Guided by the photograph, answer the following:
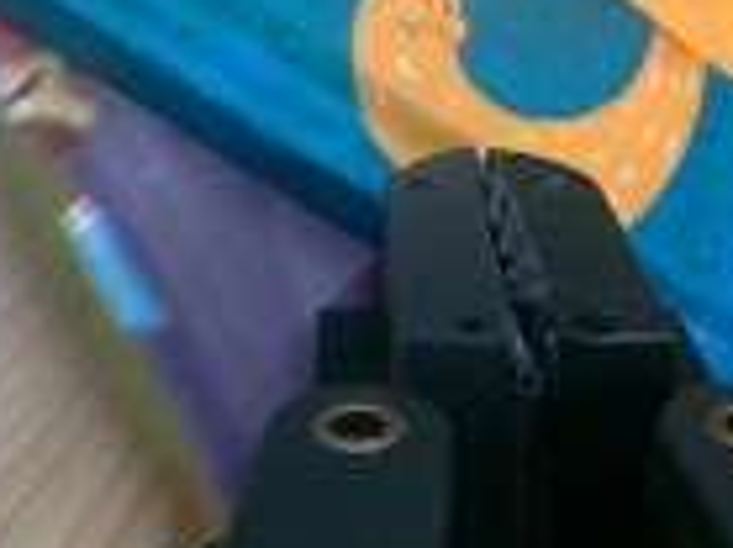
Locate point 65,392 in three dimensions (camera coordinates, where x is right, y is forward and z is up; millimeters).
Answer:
(-30, 114, -12)

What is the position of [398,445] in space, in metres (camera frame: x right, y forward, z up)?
(0.002, 0.072, -0.011)

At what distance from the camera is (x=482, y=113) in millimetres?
116

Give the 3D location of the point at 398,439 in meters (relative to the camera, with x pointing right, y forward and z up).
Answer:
(0.002, 0.073, -0.010)

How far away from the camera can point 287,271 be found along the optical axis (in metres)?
0.11

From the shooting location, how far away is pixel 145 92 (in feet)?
0.35

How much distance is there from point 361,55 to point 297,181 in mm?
14

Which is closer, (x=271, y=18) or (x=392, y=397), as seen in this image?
(x=392, y=397)

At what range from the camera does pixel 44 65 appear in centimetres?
11.4

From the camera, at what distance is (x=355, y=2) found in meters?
0.11

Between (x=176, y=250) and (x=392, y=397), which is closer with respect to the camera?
(x=392, y=397)

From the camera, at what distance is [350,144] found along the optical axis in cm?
10.6

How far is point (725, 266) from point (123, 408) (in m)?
0.07

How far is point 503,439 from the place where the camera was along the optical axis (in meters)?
0.08

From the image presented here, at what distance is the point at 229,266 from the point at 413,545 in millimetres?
45

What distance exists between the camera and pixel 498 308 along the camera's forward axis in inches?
3.29

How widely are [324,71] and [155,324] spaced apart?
0.03 meters

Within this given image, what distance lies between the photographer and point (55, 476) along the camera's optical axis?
4.41 inches

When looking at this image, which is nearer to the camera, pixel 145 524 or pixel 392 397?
pixel 392 397

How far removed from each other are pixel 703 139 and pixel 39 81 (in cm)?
7.2
